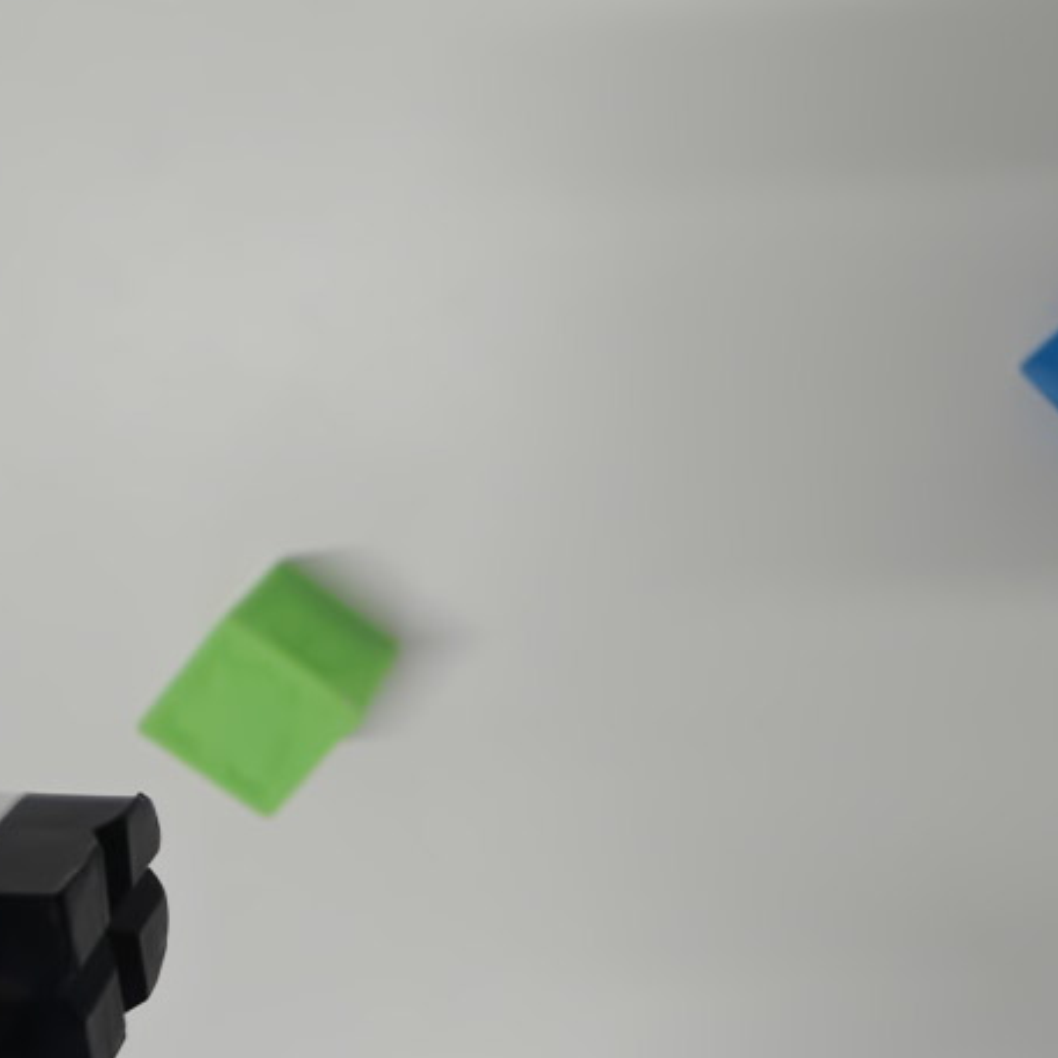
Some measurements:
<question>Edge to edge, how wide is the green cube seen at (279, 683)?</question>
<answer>roughly 7.3 cm</answer>
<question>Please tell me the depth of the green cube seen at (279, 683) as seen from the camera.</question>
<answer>Somewhere near 38.9 cm.</answer>
